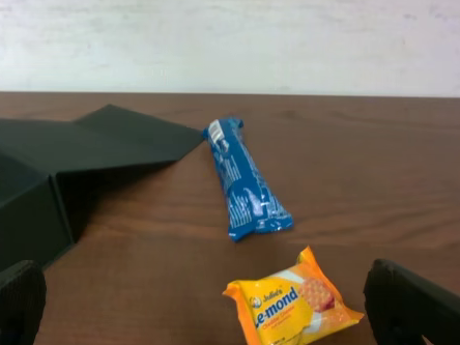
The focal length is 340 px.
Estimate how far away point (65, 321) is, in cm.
24.6
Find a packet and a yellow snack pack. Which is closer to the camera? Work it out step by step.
Packet: at (259, 216), depth ≈ 29.9 cm
Yellow snack pack: at (291, 309), depth ≈ 23.2 cm
Depths: 23.2 < 29.9
Closer to the camera: yellow snack pack
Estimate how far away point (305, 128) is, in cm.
48.9
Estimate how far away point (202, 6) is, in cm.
53.8
